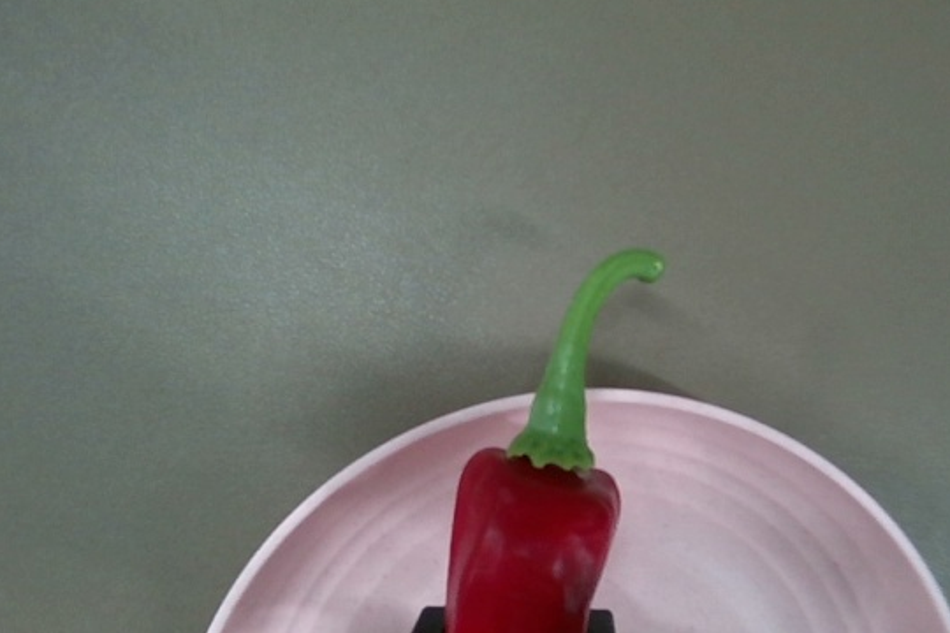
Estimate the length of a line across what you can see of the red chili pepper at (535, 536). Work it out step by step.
True span ≈ 3.1 cm
Edges: (454, 523), (608, 549)
Span in the image = √((608 − 454)² + (549 − 523)²) = 156 px
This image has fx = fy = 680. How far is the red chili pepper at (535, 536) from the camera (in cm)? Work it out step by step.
Distance = focal length × true span / span in the image = 680 × 3.1 / 156 = 13.5 cm
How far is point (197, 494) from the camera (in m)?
0.181
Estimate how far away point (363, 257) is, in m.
0.180
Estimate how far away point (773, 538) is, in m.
0.182
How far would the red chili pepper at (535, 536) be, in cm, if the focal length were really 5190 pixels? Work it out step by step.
Distance = focal length × true span / span in the image = 5190 × 3.1 / 156 = 103.1 cm
